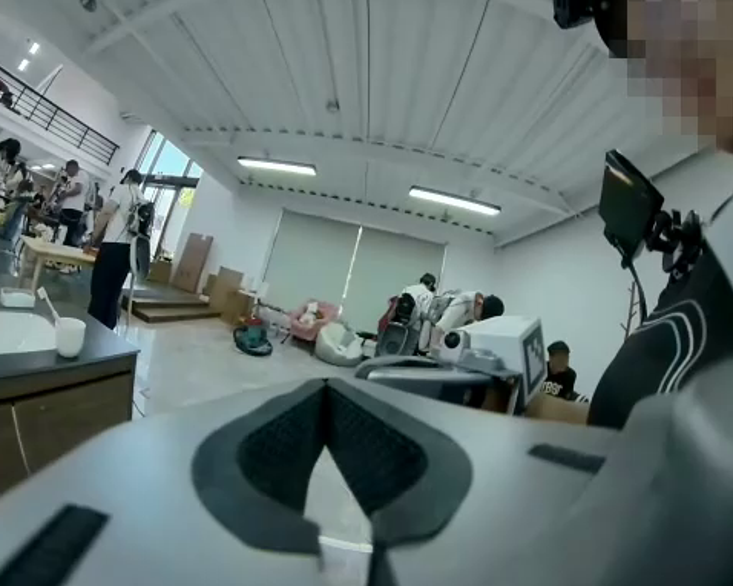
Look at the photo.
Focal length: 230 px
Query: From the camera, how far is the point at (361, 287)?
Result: 422.7cm, roughly.
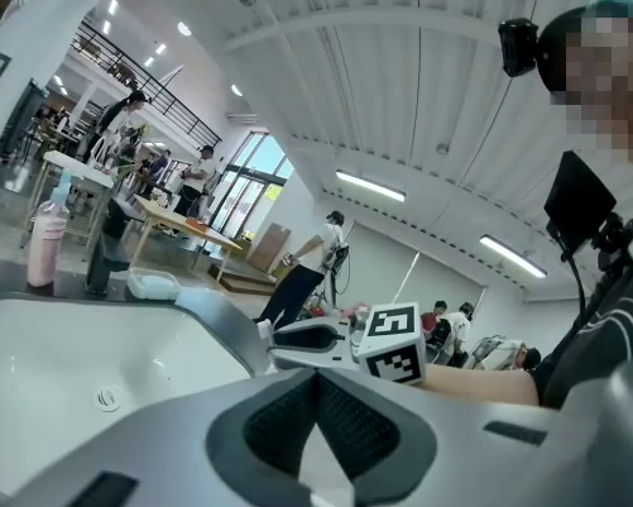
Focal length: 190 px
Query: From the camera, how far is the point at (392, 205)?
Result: 354.2cm, roughly.
